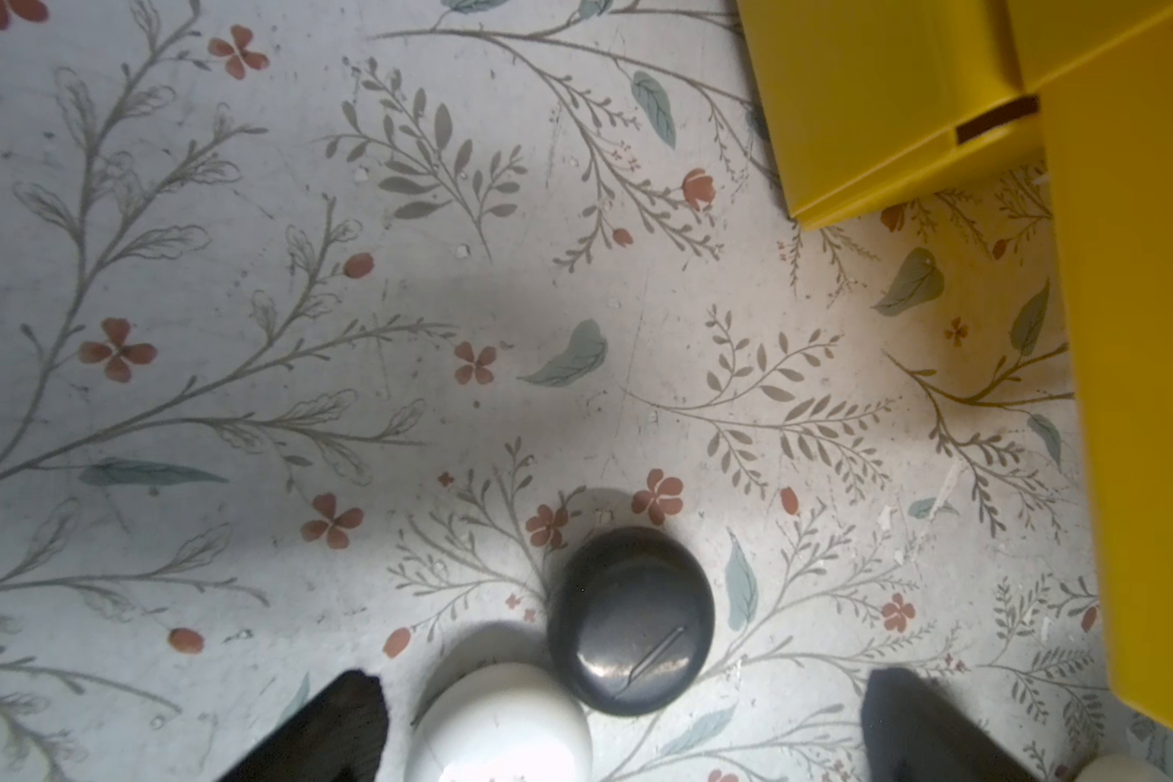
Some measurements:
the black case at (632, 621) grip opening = 4.7 cm
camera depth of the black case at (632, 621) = 13.9 cm
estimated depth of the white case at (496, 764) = 12.9 cm
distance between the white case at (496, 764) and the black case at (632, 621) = 4.7 cm
